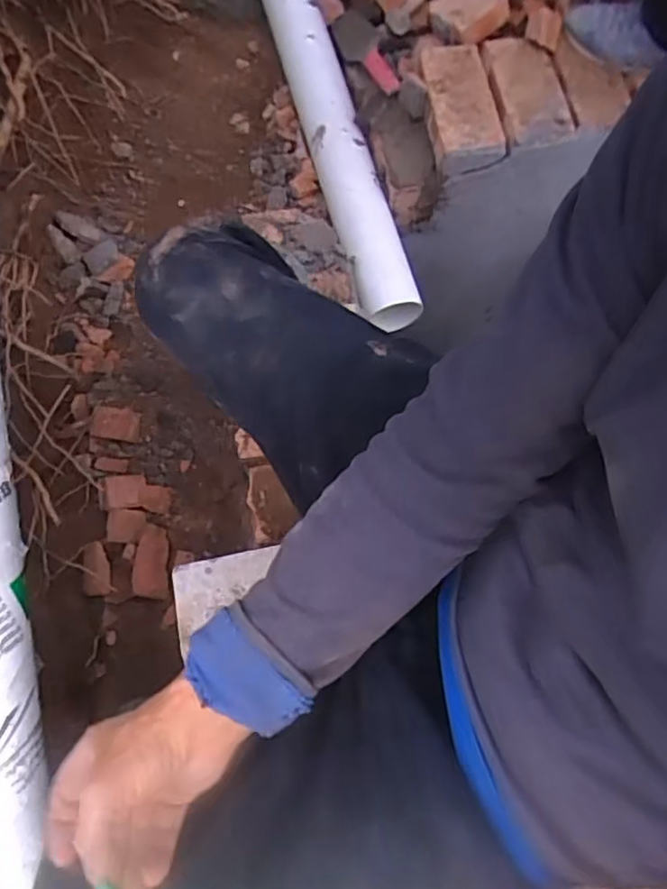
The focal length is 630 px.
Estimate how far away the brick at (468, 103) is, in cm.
109.1
